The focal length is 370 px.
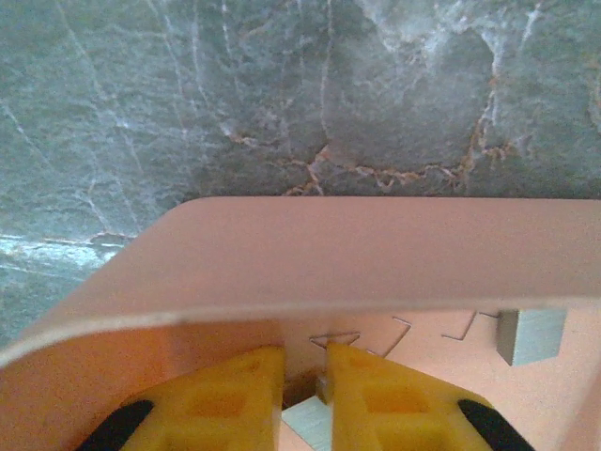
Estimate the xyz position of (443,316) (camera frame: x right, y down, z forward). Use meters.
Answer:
(0.034, 0.023, 0.088)

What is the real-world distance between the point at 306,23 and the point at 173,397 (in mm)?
68

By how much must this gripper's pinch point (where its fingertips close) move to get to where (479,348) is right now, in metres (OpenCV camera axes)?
(0.045, -0.003, 0.001)

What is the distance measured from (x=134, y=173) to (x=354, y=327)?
59 millimetres

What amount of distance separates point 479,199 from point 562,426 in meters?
0.090

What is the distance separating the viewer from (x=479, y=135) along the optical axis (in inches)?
2.82

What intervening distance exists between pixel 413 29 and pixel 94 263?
0.251 ft

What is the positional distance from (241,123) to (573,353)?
0.104 metres

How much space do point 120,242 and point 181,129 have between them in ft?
0.091

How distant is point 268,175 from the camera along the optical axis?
0.235ft

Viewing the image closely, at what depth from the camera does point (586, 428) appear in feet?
0.351

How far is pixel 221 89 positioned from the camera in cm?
6.4

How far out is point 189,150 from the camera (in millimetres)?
68

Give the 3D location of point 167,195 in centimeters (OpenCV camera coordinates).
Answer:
(-2.7, -0.5, 7.2)

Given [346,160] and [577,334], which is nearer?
[346,160]

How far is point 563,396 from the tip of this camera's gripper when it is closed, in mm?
78

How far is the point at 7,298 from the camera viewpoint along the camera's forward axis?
0.257 ft

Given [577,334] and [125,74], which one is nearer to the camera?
[125,74]

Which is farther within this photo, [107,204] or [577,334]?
[577,334]

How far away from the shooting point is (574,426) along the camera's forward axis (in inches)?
4.34

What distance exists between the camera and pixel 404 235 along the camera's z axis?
5.4 centimetres

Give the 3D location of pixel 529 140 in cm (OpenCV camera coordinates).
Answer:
(4.5, -1.6, 7.3)

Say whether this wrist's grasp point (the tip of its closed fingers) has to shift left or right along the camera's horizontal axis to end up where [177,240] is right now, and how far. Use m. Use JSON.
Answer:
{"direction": "left", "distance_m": 0.019}

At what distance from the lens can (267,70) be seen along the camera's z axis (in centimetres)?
6.3
